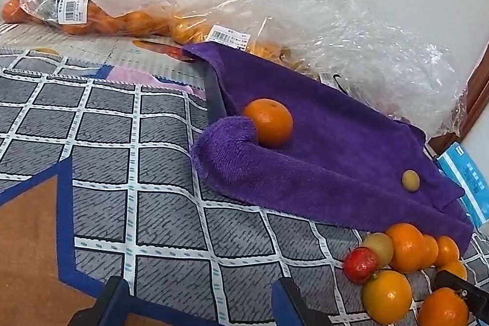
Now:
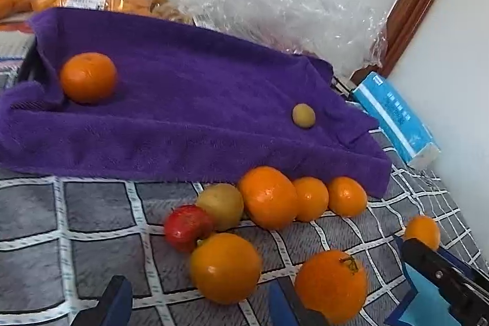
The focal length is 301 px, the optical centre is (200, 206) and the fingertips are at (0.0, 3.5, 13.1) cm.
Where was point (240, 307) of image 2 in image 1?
out of view
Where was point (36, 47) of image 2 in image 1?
[219, 81]
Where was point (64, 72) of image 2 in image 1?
[250, 112]
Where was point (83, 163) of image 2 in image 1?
[286, 200]
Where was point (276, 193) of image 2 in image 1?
[413, 244]
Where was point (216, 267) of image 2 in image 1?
[393, 294]
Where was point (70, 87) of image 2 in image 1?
[259, 127]
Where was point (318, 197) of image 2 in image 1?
[433, 250]
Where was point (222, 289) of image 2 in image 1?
[390, 312]
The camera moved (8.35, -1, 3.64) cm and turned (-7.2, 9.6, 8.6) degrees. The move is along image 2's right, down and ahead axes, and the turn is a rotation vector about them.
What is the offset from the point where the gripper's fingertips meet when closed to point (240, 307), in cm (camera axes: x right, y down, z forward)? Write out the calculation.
Match in image 1: out of view, so can't triangulate
Depth by eye ≈ 14.5 cm
Right of the camera ≈ 2.0 cm
Down from the camera ≈ 5.1 cm
Offset = (right, down, depth) − fingertips = (2.0, 5.1, 14.5) − (0.0, 3.5, 13.1) = (2.0, 1.6, 1.4) cm
Is that point where the fingertips would close? no
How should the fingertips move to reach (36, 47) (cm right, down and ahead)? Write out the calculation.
Match in image 1: (219, 81)
Lens distortion: too large to triangulate
Depth by eye ≈ 18.1 cm
Right of the camera ≈ -12.4 cm
Down from the camera ≈ -12.1 cm
Offset = (right, down, depth) − fingertips = (-12.4, -12.1, 18.1) − (0.0, 3.5, 13.1) = (-12.4, -15.6, 5.0) cm
Is that point where the fingertips would close? no
